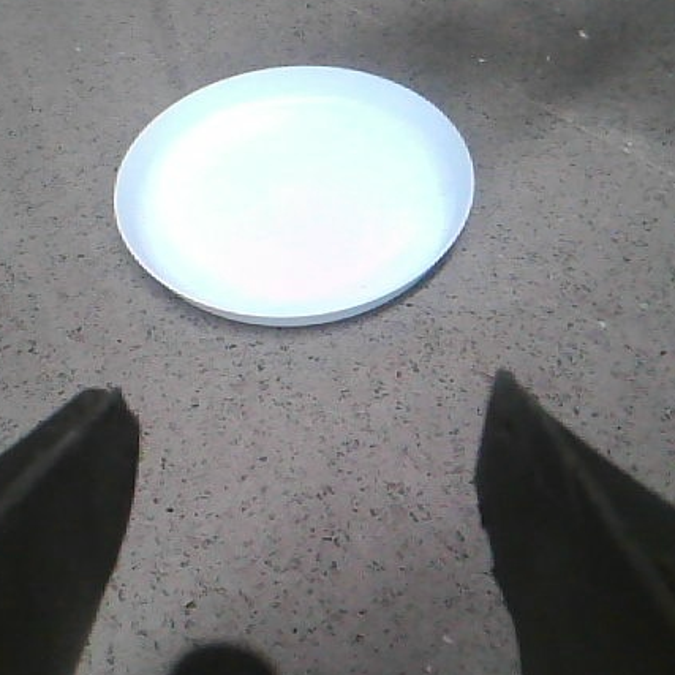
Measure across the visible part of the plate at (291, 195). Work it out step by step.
True size ≈ 18.1 cm
Edge pixels: (114, 196), (473, 196)
Size in the image = 473 - 114 = 359 px
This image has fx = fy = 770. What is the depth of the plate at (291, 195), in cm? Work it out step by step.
Depth = focal length * true size / size in the image = 770 * 18.1 / 359 = 38.8 cm
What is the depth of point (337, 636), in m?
0.27
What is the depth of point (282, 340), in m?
0.35
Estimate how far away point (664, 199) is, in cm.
39.7
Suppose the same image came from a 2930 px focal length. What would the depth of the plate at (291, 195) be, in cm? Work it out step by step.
Depth = focal length * true size / size in the image = 2930 * 18.1 / 359 = 147.7 cm
